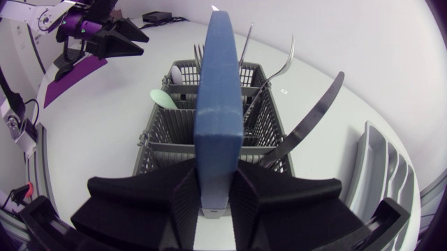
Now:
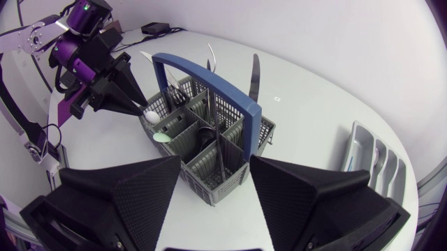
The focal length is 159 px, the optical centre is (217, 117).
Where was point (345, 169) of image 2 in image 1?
[361, 172]
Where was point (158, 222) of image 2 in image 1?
on the gripper
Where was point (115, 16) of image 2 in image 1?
[118, 6]
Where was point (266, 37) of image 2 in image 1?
[272, 31]
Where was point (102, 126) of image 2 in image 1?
[86, 108]
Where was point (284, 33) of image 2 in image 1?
[292, 27]
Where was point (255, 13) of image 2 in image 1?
[263, 5]
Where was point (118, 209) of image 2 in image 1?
on the gripper
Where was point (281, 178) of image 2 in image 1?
on the gripper
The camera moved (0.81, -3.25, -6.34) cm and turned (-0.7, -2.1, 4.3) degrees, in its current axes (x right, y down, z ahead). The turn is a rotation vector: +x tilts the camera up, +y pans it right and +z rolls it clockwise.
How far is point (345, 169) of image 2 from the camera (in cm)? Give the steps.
Same point in image 1: (361, 172)
Lens distortion: too large to triangulate
Estimated depth: about 24.3 cm
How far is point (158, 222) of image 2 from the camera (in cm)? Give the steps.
Same point in image 1: it moves with the camera, so can't triangulate
Estimated depth: about 7.4 cm
